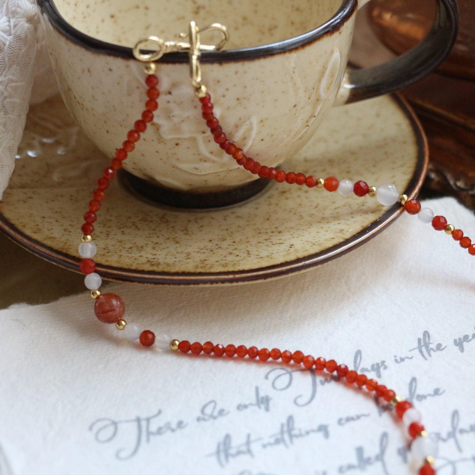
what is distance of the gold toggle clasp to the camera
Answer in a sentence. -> In this image, the depth of the gold toggle clasp is roughly 199 mm.
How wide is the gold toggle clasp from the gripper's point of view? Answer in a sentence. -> The gold toggle clasp has a width of 21 mm.
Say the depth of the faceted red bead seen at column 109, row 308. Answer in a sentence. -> The distance between the camera and the faceted red bead seen at column 109, row 308 comes out to 216 mm.
